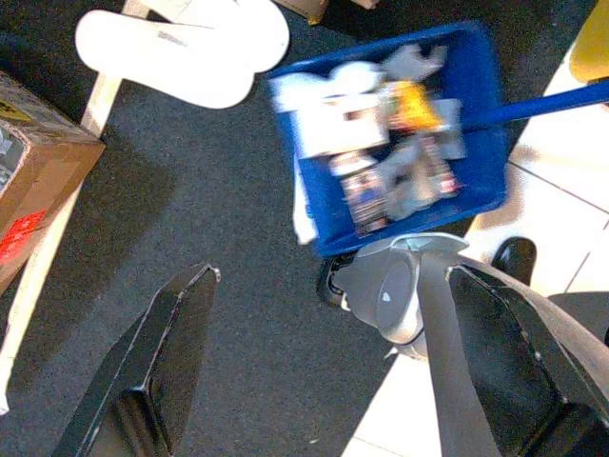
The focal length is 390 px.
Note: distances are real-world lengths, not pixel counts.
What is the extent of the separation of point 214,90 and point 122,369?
605 millimetres

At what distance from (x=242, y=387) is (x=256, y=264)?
237 mm

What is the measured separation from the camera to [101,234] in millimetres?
648

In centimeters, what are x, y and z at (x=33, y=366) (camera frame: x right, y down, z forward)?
(-49.2, 24.4, 68.5)

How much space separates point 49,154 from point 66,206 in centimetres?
16.6

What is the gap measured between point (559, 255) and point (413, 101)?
42.9cm

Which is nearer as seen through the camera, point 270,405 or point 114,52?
point 114,52

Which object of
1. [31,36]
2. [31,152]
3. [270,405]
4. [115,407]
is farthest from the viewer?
[270,405]

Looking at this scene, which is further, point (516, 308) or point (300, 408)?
point (300, 408)

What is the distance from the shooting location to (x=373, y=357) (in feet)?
2.347

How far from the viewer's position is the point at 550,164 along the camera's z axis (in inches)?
26.51

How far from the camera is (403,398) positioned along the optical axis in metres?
0.739

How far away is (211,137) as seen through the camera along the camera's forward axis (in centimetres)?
62.8

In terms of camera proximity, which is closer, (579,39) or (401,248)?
(401,248)

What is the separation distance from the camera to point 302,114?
51.6cm

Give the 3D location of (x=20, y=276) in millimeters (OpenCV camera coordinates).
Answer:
(-489, 80, 649)

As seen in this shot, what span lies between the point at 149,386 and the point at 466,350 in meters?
0.077

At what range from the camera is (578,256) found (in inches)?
27.78

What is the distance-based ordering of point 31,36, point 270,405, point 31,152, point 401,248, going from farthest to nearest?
1. point 270,405
2. point 31,36
3. point 31,152
4. point 401,248

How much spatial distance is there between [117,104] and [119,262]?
0.261 m

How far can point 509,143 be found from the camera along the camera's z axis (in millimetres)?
661

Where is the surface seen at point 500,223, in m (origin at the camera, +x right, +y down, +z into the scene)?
(0.340, -0.011, 0.686)

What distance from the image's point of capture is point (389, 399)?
73.8 cm
